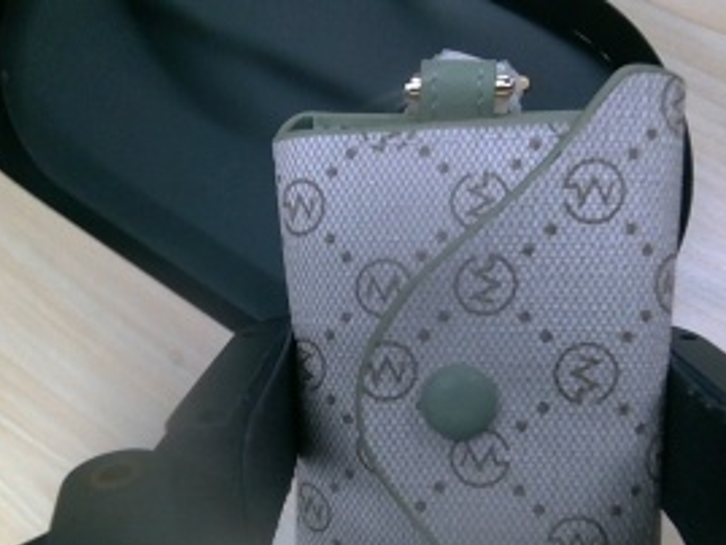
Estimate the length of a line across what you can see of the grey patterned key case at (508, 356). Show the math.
Real size: about 5.1 cm
Edges: (300, 356), (667, 356)
Size in the image = 667 - 300 = 367 px
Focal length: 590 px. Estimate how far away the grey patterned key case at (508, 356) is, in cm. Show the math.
Depth = focal length * real size / size in the image = 590 * 5.1 / 367 = 8.2 cm
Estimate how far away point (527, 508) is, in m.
0.081
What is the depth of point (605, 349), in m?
0.077
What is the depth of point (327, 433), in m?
0.086
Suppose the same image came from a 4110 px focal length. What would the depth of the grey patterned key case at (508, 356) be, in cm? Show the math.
Depth = focal length * real size / size in the image = 4110 * 5.1 / 367 = 57.1 cm
